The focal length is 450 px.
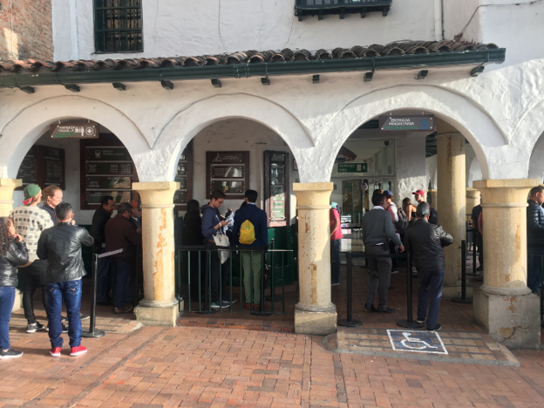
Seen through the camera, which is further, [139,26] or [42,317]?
[139,26]

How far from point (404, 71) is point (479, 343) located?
12.3 ft

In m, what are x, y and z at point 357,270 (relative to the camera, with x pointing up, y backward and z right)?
(-1.60, -10.83, 2.04)

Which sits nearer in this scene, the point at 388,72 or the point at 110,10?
the point at 388,72

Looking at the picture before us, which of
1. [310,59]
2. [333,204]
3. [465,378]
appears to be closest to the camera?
[465,378]

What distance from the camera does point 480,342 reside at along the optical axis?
596 centimetres

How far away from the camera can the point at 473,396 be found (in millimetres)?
4583

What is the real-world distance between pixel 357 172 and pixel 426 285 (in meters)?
6.07

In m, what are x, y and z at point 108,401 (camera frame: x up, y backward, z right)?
(-1.91, -4.29, -1.58)

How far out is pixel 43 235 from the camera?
17.2 feet

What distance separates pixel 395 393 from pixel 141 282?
4.75m

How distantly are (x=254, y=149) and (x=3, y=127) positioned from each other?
4385 mm

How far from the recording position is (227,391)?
4.56 meters

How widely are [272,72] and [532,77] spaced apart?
355cm

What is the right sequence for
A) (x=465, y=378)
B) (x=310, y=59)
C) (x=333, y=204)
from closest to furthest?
(x=465, y=378) < (x=310, y=59) < (x=333, y=204)

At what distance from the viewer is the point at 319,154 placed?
649cm

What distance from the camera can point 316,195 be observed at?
21.2 ft

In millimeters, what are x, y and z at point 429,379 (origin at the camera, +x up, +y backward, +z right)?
(-1932, -4964, 1729)

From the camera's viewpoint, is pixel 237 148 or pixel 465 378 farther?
pixel 237 148

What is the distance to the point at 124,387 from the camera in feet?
15.1

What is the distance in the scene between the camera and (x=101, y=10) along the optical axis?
9017 mm

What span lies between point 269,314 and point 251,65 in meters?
3.71

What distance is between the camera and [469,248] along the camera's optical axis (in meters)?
12.6
